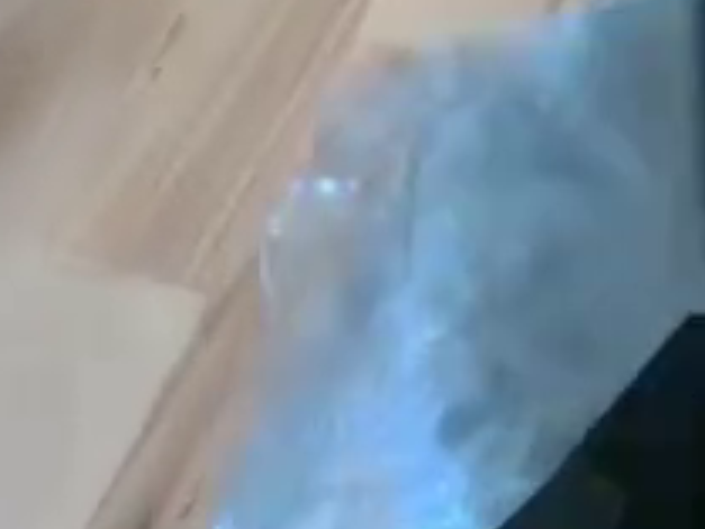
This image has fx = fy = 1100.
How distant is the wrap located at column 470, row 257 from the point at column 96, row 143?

8.7 cm

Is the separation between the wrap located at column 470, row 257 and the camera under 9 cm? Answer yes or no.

No

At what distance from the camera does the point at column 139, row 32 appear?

27.4 cm

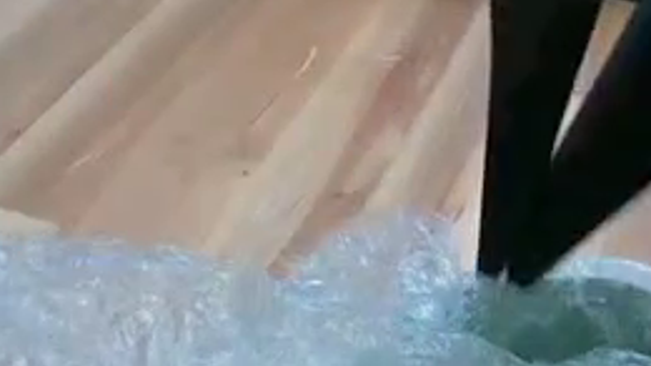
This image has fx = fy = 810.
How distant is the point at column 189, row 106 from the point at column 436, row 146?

10.1 cm

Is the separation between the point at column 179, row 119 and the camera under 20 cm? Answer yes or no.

No

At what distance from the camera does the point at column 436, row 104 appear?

34.6 cm

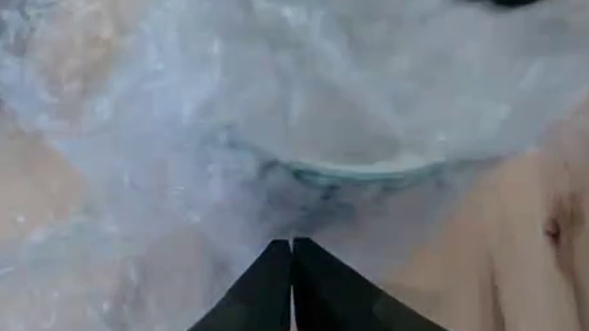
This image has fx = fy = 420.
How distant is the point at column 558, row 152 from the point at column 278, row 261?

18.2 cm

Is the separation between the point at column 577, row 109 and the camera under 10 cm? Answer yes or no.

No

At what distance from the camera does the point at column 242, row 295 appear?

7.1 cm

